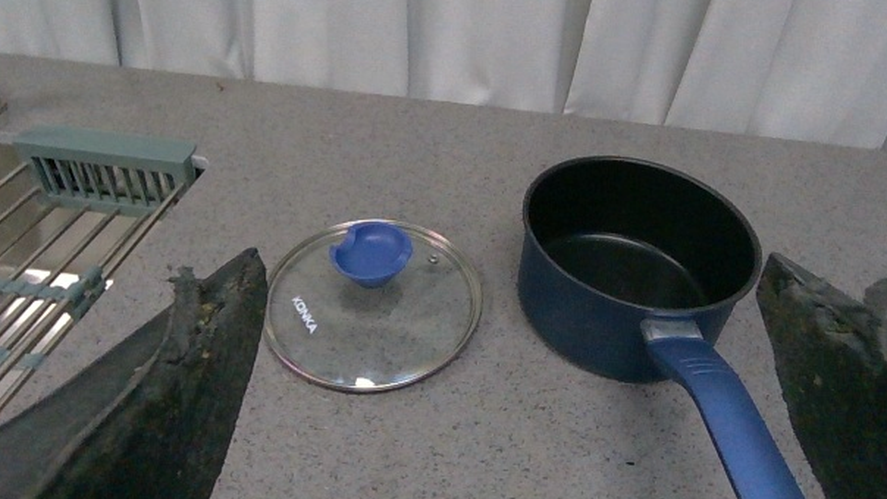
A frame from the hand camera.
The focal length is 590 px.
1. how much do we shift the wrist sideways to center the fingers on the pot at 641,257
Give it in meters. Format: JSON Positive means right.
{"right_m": 0.15}
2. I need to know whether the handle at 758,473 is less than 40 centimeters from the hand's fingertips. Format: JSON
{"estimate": true}
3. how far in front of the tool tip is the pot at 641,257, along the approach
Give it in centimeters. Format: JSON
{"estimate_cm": 32}
